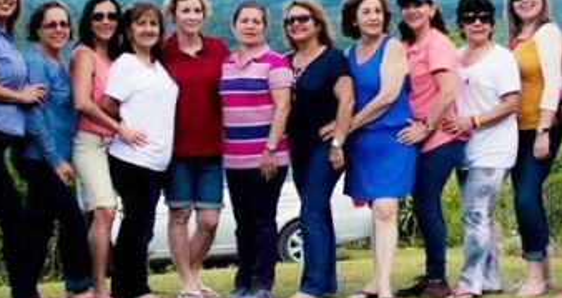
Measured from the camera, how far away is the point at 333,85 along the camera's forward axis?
1031 centimetres

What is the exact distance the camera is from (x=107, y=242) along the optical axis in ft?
33.6

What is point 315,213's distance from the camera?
34.2 feet

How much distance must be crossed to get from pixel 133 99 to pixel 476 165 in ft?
6.66

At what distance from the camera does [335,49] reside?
10443 millimetres

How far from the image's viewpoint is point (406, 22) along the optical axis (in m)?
10.5

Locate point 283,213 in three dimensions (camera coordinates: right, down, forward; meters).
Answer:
(0.03, 0.70, 19.42)

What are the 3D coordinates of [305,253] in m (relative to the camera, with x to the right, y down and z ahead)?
(0.14, 0.62, 10.61)

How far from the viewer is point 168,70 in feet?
34.1

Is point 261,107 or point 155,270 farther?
point 155,270

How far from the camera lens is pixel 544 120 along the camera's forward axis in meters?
10.4

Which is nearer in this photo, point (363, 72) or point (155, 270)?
point (363, 72)

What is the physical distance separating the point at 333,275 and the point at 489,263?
95cm

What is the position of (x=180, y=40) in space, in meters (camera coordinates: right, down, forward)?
(-0.59, -0.63, 10.49)

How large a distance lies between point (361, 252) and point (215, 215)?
392 inches

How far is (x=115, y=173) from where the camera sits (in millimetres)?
10302

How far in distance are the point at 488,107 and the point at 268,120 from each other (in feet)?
4.19

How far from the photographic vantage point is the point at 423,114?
10.4 m

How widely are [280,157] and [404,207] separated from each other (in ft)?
33.0

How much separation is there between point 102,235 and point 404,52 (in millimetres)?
2020

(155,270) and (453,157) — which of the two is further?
(155,270)
